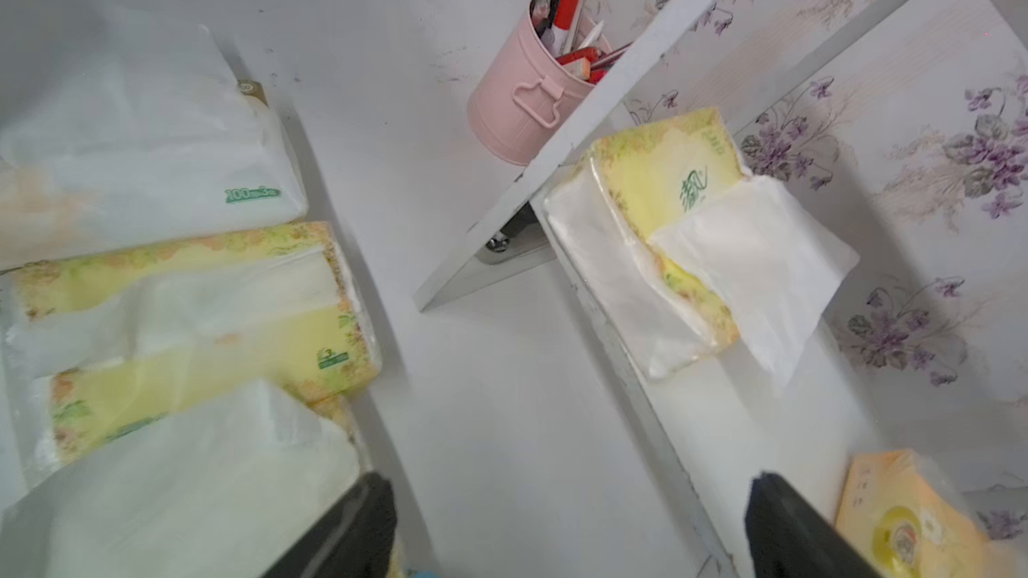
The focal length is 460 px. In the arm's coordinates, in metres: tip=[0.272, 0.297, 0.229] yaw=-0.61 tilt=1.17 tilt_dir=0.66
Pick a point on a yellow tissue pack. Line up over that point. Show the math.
Yellow tissue pack: at (142, 330)
Spot straight below the gripper: (328, 545)
Error right in the image ~ -0.108 m
Error up in the image ~ 0.069 m
Image right, in the arm's axes = (cos(yaw), sin(yaw)) = (cos(-0.61), sin(-0.61)) = (0.820, -0.573)
Image up, in the arm's axes = (-sin(yaw), cos(yaw)) = (0.573, 0.820)
Move = error right * image right + error up * image up = -0.108 * (0.820, -0.573) + 0.069 * (0.573, 0.820) = (-0.049, 0.118) m
Goal = tip + move = (0.272, 0.297) + (-0.049, 0.118) = (0.223, 0.415) m
Distance to move = sqrt((-0.049)**2 + 0.118**2) = 0.128 m
Lined up already (within 0.02 m)? 0.128 >= 0.02, so no
